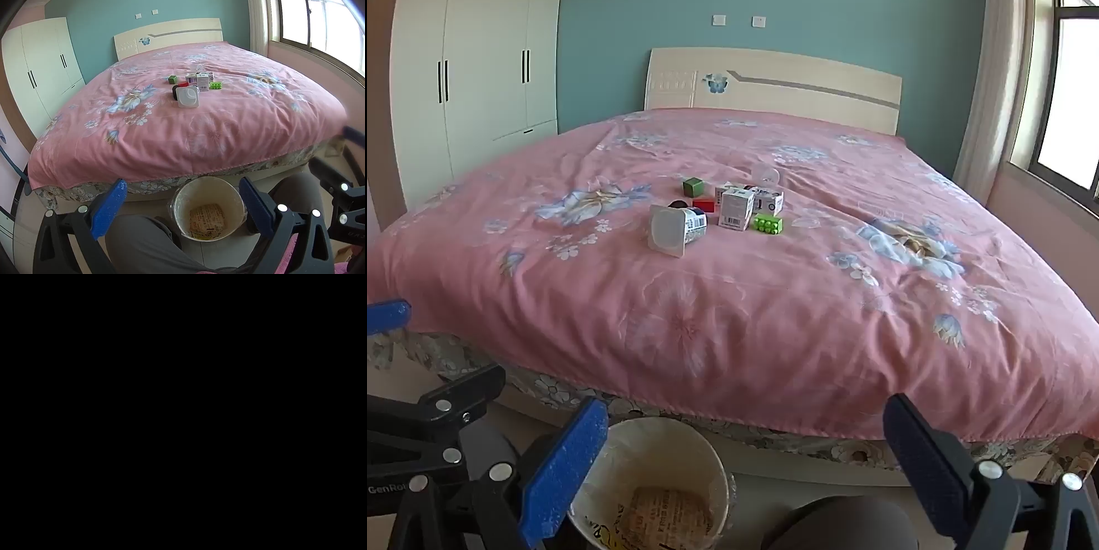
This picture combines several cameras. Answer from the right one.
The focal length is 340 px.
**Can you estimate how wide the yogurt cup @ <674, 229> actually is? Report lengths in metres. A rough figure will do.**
I'd say 0.08 m.

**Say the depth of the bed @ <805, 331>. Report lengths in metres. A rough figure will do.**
Close to 0.39 m.

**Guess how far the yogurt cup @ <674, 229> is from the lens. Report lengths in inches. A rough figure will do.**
I'd estimate 17 in.

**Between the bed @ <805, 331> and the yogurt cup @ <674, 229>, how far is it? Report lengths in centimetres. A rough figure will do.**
Looks like 21 cm.

